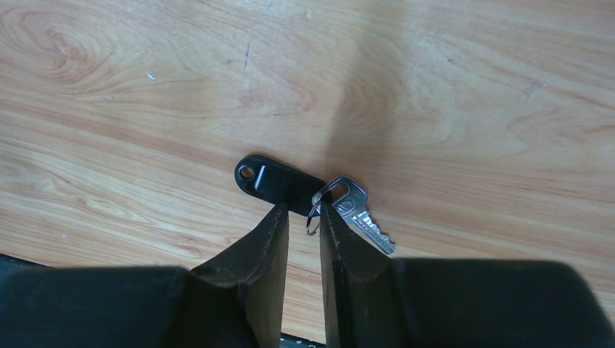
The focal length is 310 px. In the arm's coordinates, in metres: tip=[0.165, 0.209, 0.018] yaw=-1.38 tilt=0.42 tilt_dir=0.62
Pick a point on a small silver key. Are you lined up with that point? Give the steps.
Small silver key: at (349, 204)
Spot straight below the gripper: (294, 204)
Gap right in the picture ≈ 0.027 m
Gap up in the picture ≈ 0.002 m
Picture right, in the arm's axes = (cos(yaw), sin(yaw)) = (cos(-1.38), sin(-1.38)) = (0.190, -0.982)
Picture up, in the arm's axes = (-sin(yaw), cos(yaw)) = (0.982, 0.190)
Move = gap right · picture right + gap up · picture up = 0.027 · (0.190, -0.982) + 0.002 · (0.982, 0.190) = (0.007, -0.026) m
New position = tip + move = (0.165, 0.209) + (0.007, -0.026) = (0.172, 0.183) m
Length of the move = √(0.007² + (-0.026)²) = 0.027 m
Lined up (within 0.02 m)? 0.027 ≥ 0.02, so no
